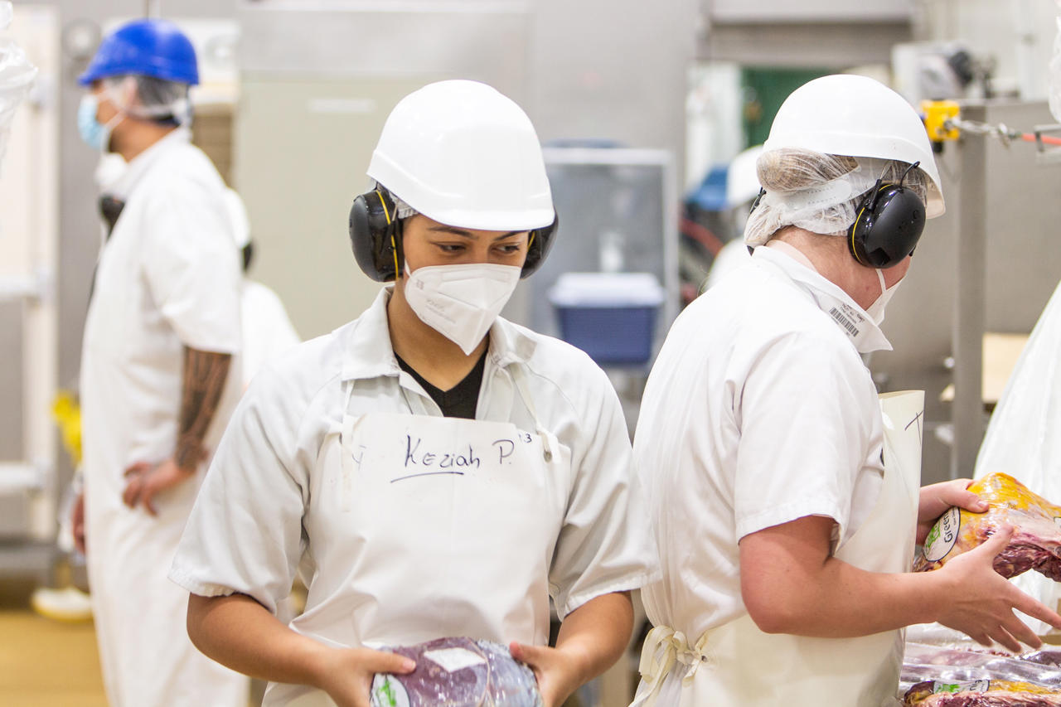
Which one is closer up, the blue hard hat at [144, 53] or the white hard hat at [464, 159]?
The white hard hat.

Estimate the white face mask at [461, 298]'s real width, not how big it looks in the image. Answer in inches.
Roughly 5.9in.

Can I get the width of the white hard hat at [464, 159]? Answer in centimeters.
Roughly 19.5cm.

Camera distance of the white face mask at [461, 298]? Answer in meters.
Roughly 2.392m.

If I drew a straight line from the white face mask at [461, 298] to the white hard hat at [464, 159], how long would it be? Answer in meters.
Roughly 0.195m.

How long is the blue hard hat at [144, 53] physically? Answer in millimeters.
Roughly 224mm.

